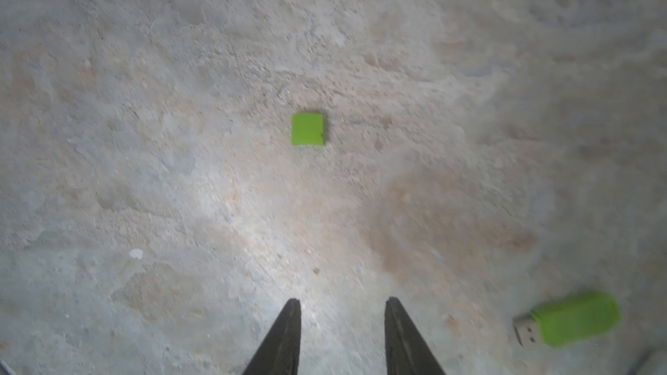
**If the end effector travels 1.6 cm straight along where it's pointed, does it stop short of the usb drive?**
yes

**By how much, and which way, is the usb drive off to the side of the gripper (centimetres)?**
right: 13.0 cm

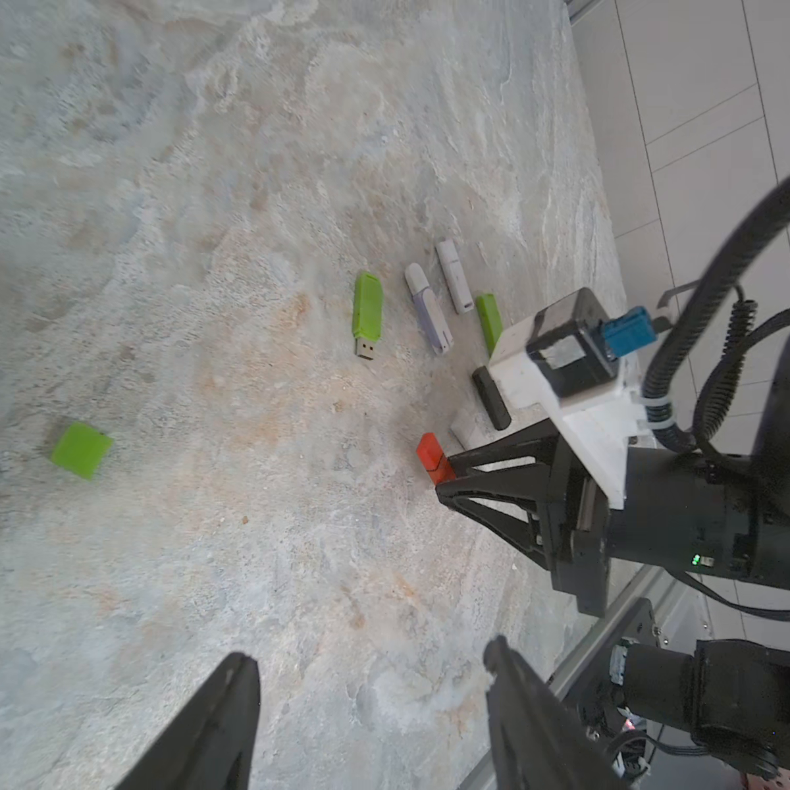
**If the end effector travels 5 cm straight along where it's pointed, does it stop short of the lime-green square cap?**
yes

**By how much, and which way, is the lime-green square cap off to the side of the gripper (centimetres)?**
left: 11.9 cm

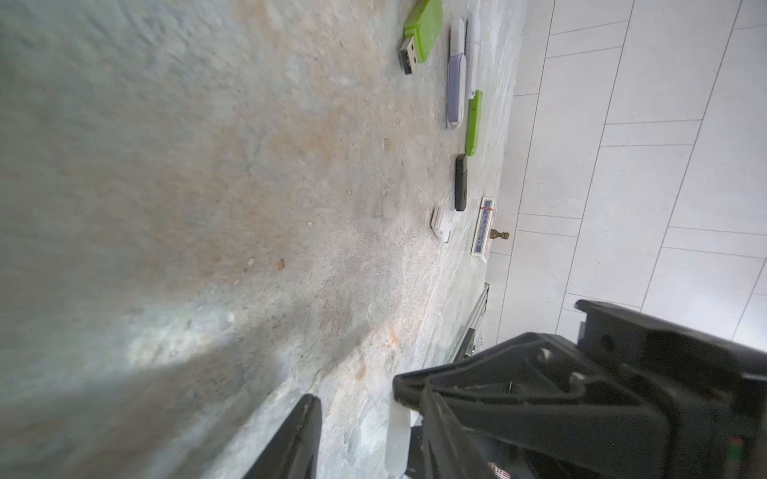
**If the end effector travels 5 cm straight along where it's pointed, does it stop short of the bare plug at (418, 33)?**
yes

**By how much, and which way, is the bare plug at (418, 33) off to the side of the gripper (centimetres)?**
right: 2.3 cm

